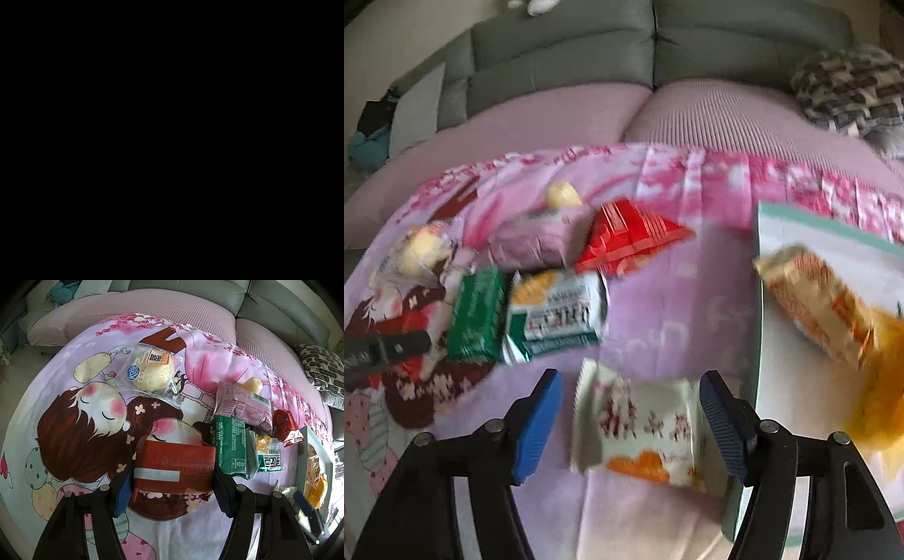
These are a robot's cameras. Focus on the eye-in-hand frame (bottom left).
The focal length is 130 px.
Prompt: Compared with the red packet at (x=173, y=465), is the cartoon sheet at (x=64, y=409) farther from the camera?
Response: Yes

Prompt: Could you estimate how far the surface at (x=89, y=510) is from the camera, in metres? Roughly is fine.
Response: 0.06 m

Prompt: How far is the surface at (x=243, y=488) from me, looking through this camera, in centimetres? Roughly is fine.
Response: 7 cm

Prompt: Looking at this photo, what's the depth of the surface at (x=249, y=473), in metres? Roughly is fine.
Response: 0.14 m

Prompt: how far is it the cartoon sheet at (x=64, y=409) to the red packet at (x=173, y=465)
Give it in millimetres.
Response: 167 mm

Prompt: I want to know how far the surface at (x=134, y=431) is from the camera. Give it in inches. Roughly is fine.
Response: 6 in

